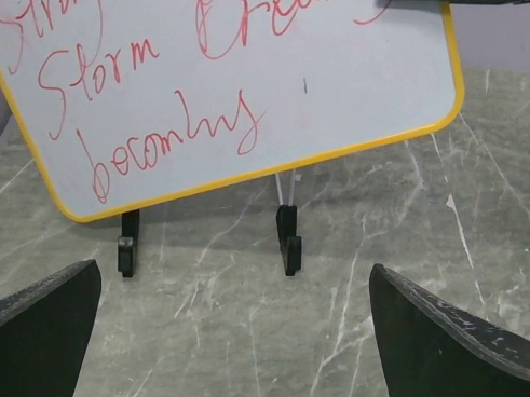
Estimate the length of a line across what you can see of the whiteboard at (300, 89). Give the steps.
True size ~ 35.6 cm
Opposite edges: (3, 89), (463, 89)
Apparent size = 463 - 3 = 460 px
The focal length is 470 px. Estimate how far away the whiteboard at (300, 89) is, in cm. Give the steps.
Distance from the camera = focal length * true size / apparent size = 470 * 35.6 / 460 = 36.4 cm
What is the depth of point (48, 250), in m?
0.43
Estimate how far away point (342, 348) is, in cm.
40.5
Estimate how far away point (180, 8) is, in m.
0.33
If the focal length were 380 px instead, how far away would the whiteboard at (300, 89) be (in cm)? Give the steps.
Distance from the camera = focal length * true size / apparent size = 380 * 35.6 / 460 = 29.4 cm
